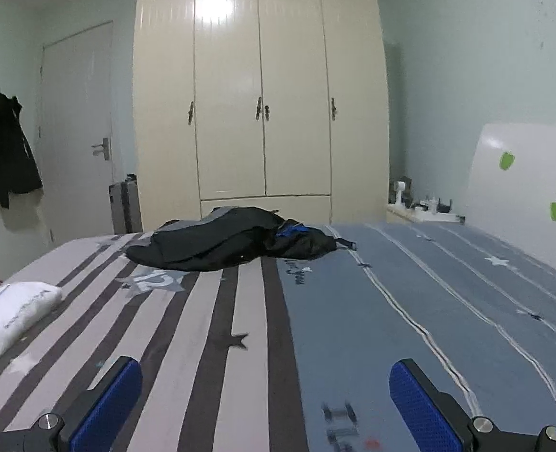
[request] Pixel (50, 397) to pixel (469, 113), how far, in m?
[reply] 1.96
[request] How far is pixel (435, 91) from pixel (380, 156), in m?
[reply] 0.63
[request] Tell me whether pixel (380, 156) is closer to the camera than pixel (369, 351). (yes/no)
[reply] No
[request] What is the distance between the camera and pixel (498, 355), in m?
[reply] 0.36
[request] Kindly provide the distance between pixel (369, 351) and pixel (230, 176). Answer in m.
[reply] 1.44
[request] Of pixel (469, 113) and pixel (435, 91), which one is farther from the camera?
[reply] pixel (435, 91)
